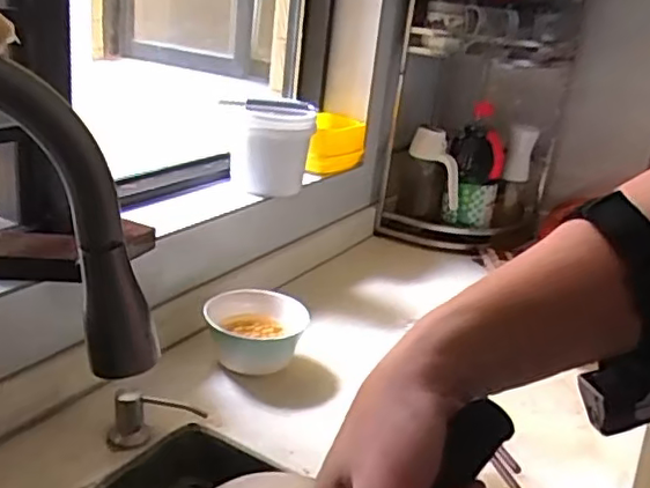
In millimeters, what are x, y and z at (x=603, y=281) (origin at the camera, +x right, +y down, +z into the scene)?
(142, 19, 359)

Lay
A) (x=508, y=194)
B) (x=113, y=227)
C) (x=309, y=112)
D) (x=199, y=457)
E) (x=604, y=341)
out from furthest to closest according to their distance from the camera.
(x=508, y=194) > (x=309, y=112) > (x=199, y=457) > (x=113, y=227) > (x=604, y=341)

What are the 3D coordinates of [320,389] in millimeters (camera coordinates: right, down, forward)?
(-6, 175, 832)

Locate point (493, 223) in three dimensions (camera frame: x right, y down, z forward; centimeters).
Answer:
(31.7, -3.9, 132.2)

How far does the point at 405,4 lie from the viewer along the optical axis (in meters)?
1.253

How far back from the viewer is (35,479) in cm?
62.8

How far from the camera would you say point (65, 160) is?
385 millimetres

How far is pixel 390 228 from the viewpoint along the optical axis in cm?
134.0

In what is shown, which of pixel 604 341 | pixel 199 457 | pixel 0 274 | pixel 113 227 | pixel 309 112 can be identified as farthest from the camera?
pixel 309 112

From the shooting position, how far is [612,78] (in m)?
1.288

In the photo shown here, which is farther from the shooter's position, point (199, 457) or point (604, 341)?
point (199, 457)

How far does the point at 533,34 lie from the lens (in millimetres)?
1239

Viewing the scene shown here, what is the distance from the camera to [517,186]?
135.8cm

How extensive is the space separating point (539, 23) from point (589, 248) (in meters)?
0.991

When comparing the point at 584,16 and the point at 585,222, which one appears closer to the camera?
the point at 585,222

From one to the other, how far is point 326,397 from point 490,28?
2.350 ft

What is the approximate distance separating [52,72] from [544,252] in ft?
2.110

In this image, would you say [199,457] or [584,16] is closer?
[199,457]

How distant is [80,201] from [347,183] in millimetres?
873

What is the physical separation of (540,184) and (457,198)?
215 millimetres

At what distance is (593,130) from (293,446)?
96.9cm

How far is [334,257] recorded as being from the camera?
3.990 ft

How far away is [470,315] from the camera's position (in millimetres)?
350
